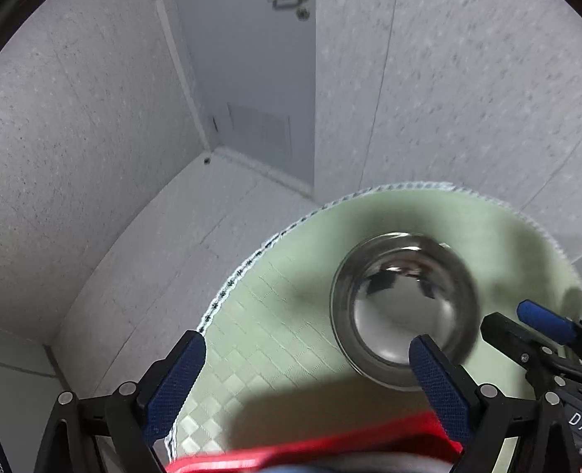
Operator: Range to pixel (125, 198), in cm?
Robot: 134.3
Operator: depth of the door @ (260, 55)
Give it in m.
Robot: 0.834
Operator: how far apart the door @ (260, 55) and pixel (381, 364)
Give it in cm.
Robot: 105.4
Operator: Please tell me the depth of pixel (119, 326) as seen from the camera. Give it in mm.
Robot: 1167
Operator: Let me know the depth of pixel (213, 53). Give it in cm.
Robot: 95.1
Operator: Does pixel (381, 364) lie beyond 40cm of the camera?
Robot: no
